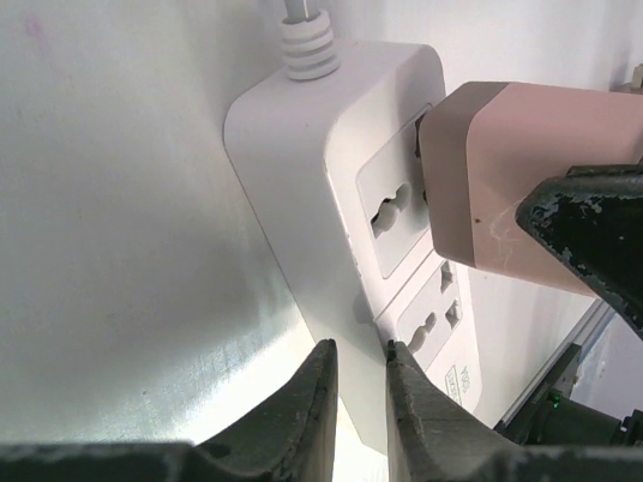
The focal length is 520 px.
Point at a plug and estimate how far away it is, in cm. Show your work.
Location: (511, 144)
Opposite edges: (507, 274), (550, 86)
Size in the image = sqrt((550 - 507)^2 + (274 - 86)^2) = 193 px
Real size: about 4.3 cm
Depth = focal length * real size / size in the image = 520 * 4.3 / 193 = 11.6 cm
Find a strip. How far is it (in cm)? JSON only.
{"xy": [334, 216], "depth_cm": 11.4}
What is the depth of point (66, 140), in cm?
9.1
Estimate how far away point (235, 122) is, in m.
0.11
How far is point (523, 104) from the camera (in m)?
0.11
